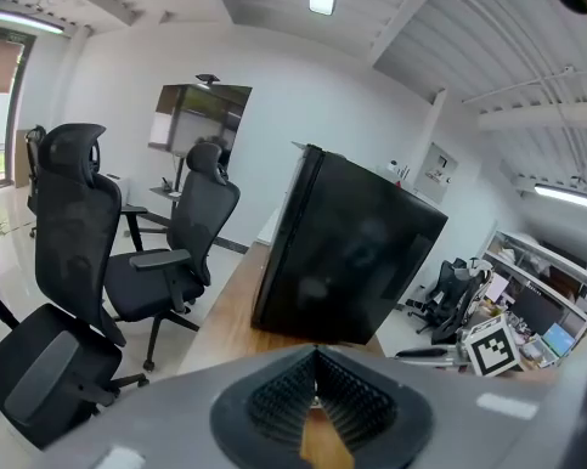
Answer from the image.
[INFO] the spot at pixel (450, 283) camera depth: 1.65 m
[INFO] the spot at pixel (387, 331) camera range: 1.71 m
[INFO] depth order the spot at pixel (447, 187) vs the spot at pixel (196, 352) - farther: the spot at pixel (447, 187)
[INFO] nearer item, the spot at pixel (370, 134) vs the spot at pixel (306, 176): the spot at pixel (306, 176)
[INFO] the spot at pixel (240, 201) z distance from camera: 2.04 m
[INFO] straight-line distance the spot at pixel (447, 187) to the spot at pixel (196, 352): 2.66 m
